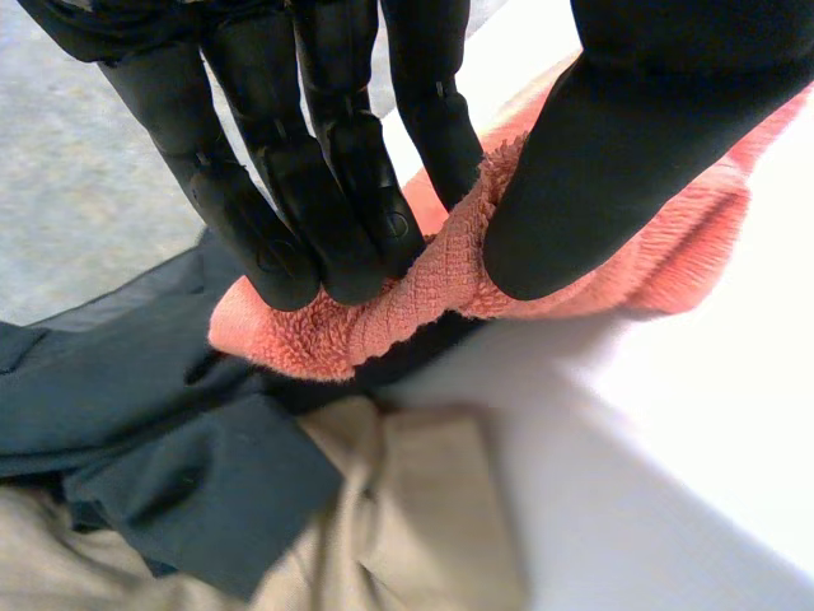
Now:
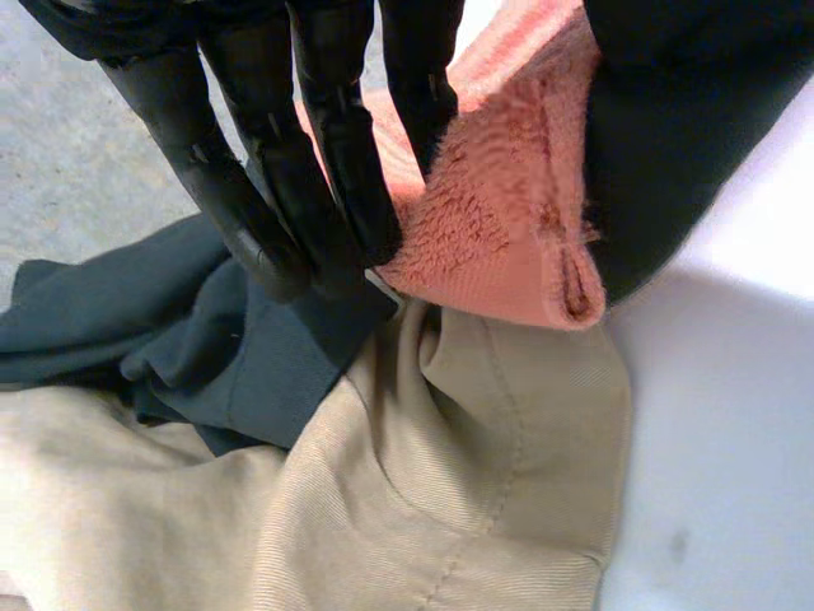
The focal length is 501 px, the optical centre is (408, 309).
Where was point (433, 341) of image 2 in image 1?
[366, 526]
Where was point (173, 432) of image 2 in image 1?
[108, 544]
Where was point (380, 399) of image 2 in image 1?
[317, 571]
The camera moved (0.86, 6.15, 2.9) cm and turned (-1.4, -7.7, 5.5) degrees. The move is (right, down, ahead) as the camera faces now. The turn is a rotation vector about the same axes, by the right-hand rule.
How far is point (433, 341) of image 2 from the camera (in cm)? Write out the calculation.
In image 1: (366, 526)
Lens distortion: small
Corrected for the turn = (366, 526) rotated by (1.4, 7.7, -5.5) degrees = (454, 511)
Disparity in y = 511 - 341 = 170 px
Pixels from centre = 511 - 309 = 202 px
Depth = (focal length · move down - pixels from centre · move ahead) / disparity = (501 · 6.15 - 202 · 2.9) / 170 = (3081.15 - 585.8) / 170 = 2495.35 / 170 = 14.7 cm
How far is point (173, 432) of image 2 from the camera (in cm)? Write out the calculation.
In image 1: (108, 544)
Lens distortion: small
Corrected for the turn = (108, 544) rotated by (1.4, 7.7, -5.5) degrees = (217, 537)
Disparity in y = 537 - 432 = 105 px
Pixels from centre = 537 - 309 = 228 px
Depth = (focal length · move down - pixels from centre · move ahead) / disparity = (501 · 6.15 - 228 · 2.9) / 105 = (3081.15 - 661.2) / 105 = 2419.95 / 105 = 23.0 cm
